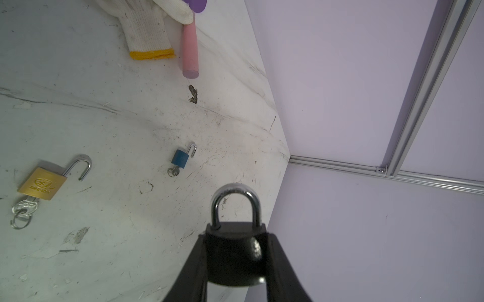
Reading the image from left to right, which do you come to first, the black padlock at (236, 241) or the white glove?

the white glove

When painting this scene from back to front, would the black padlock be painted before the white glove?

no

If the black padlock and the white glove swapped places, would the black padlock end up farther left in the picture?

yes

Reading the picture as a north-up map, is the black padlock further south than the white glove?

yes

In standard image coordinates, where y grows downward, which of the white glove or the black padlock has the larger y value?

the black padlock

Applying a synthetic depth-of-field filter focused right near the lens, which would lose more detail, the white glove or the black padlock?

the white glove

